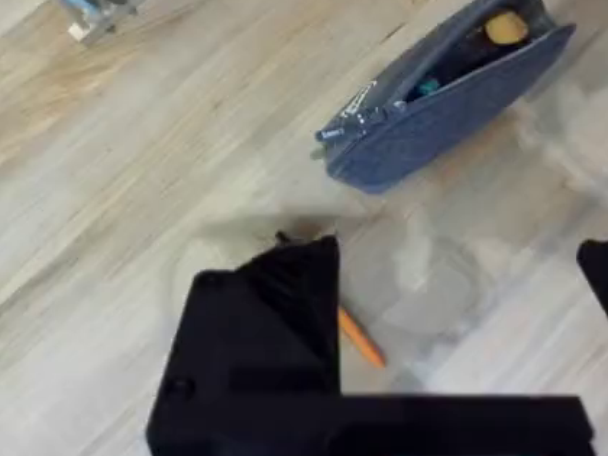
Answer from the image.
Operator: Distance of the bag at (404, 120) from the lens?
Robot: I'd say 39.2 centimeters.
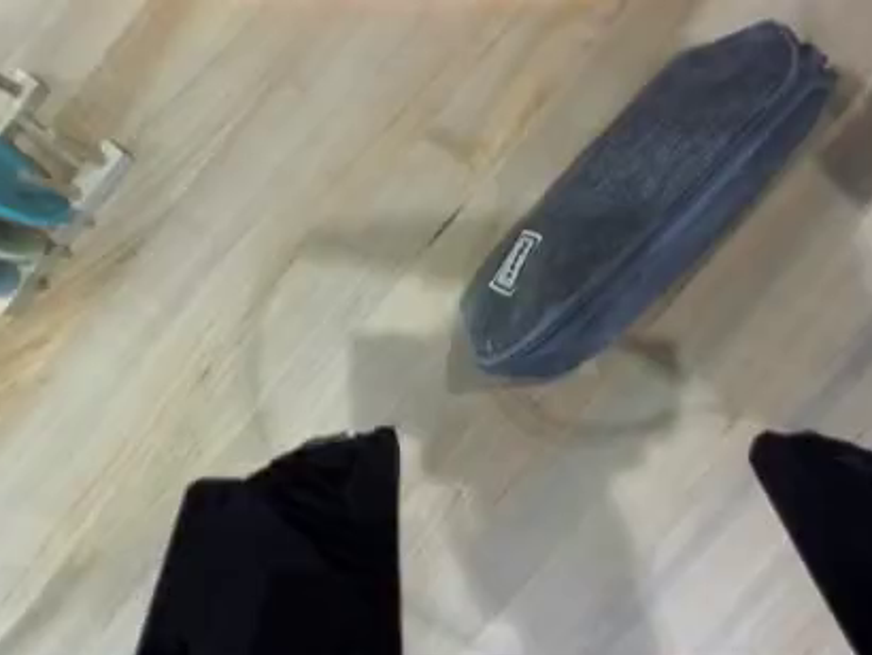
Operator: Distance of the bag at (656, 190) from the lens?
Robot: I'd say 38.3 centimeters.
